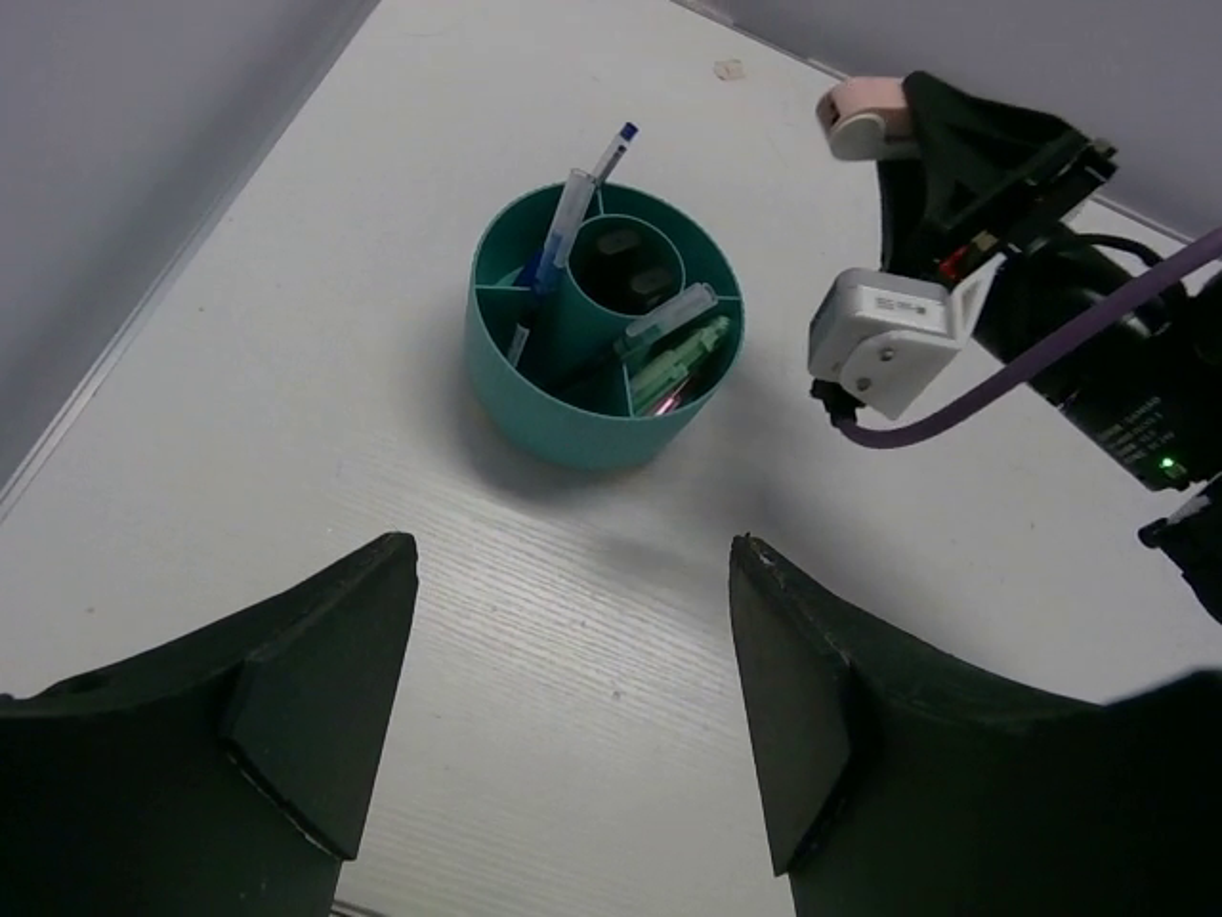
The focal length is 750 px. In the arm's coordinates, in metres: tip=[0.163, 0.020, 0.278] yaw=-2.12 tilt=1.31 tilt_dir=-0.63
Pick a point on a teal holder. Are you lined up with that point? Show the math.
Teal holder: pixel (587, 430)
Spot straight below the gripper: (447, 698)
Offset right in the picture ≈ 0.053 m
Offset up in the picture ≈ 0.124 m
Picture right, in the arm's axes = (cos(yaw), sin(yaw)) = (cos(-2.12), sin(-2.12)) = (-0.522, -0.853)
Picture up, in the arm's axes = (-sin(yaw), cos(yaw)) = (0.853, -0.522)
Move = offset right × picture right + offset up × picture up = 0.053 × (-0.522, -0.853) + 0.124 × (0.853, -0.522) = (0.078, -0.110) m
Goal = tip + move = (0.163, 0.020) + (0.078, -0.110) = (0.241, -0.090) m
Length of the move = √(0.078² + (-0.110)²) = 0.135 m
Lined up (within 0.02 m)? 0.135 ≥ 0.02, so no
